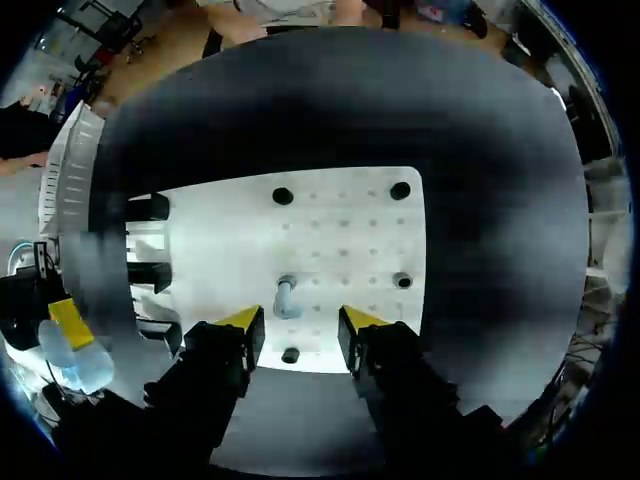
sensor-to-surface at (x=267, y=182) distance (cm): 15.1
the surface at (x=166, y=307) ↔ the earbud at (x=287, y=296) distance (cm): 13.8
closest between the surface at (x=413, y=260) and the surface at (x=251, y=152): surface at (x=413, y=260)
